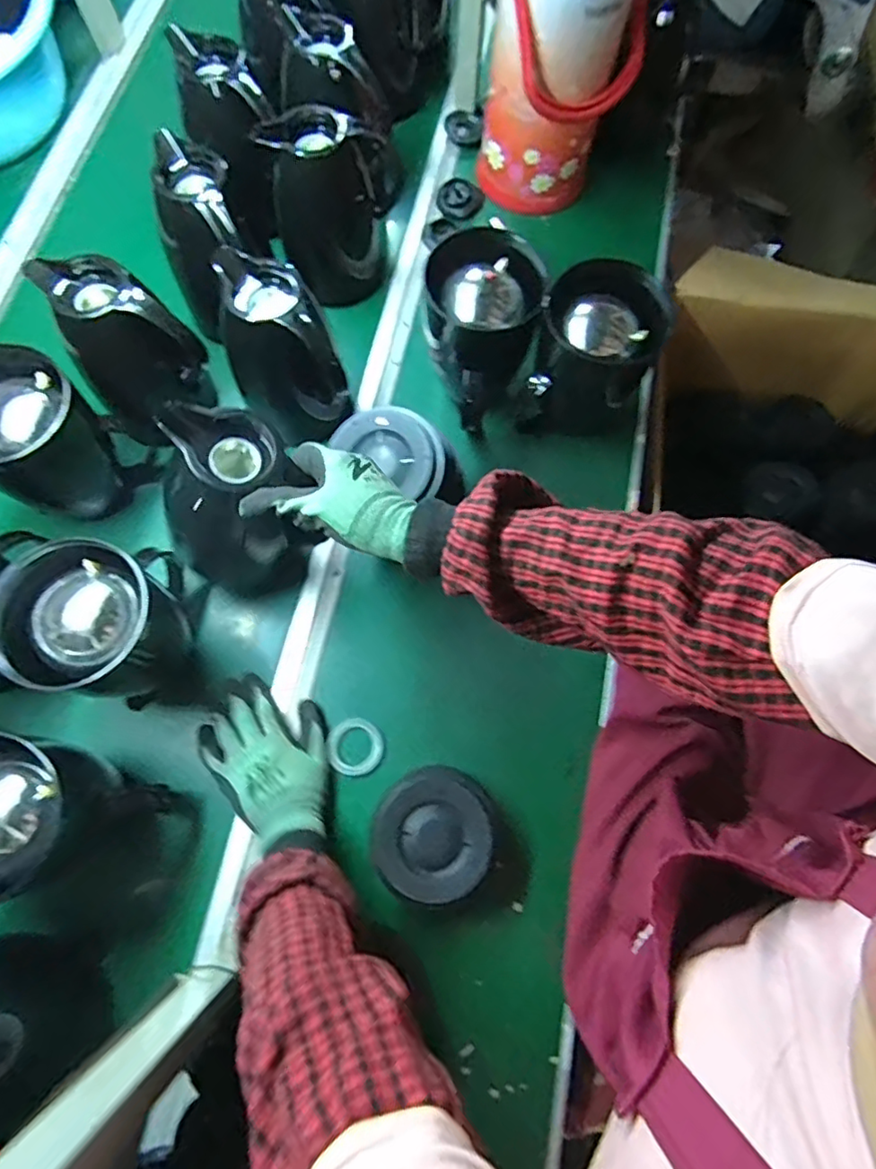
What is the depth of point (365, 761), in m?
0.63
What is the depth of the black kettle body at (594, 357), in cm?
69.1
